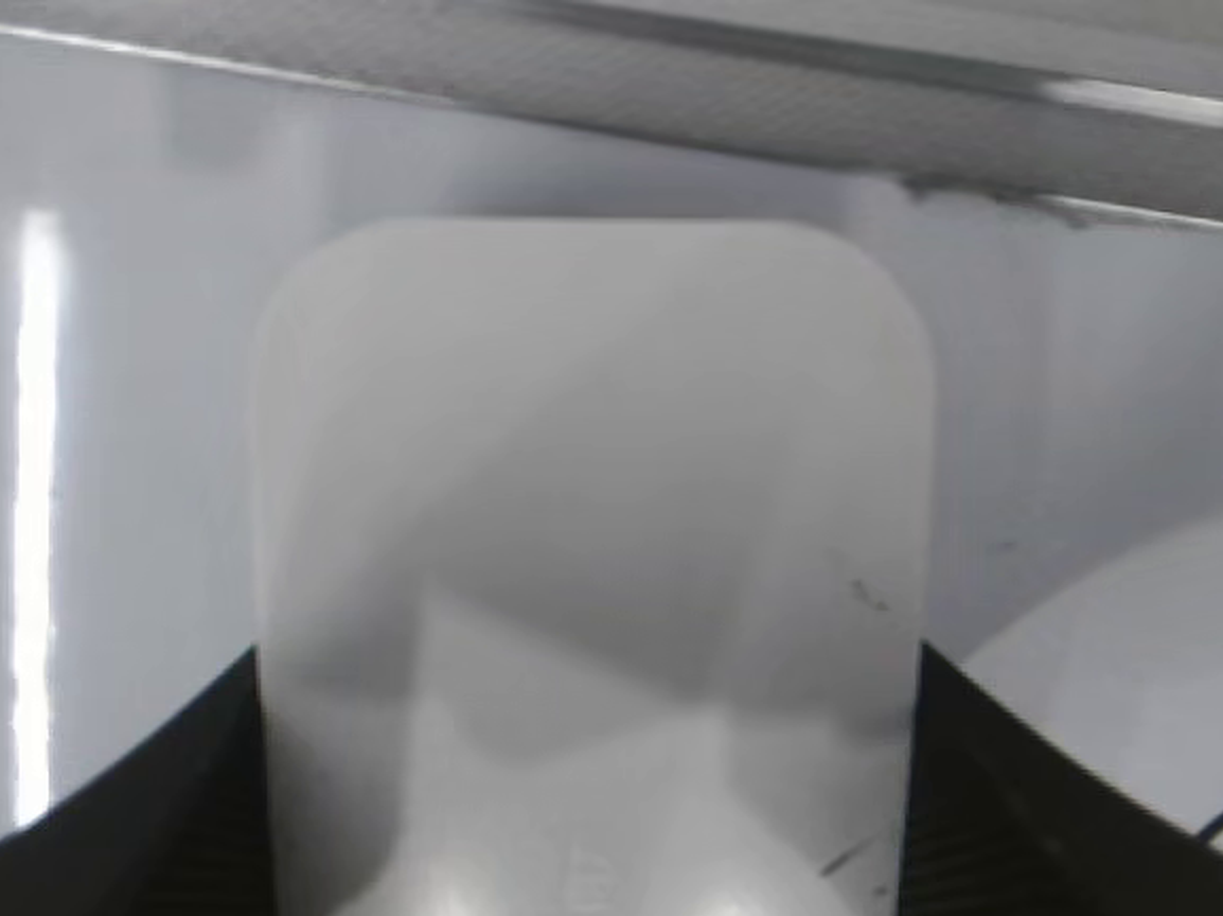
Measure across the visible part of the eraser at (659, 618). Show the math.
True span ≈ 6.0 cm
Endpoints: (259, 618), (920, 618)
Span in pixels = 920 − 259 = 661 px
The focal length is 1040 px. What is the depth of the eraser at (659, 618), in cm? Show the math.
Distance from the camera = focal length × true span / span in pixels = 1040 × 6.0 / 661 = 9.4 cm
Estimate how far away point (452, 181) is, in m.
0.113
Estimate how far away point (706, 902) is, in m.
0.099
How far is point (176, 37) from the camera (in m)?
0.111
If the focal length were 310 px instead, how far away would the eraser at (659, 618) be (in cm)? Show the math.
Distance from the camera = focal length × true span / span in pixels = 310 × 6.0 / 661 = 2.8 cm
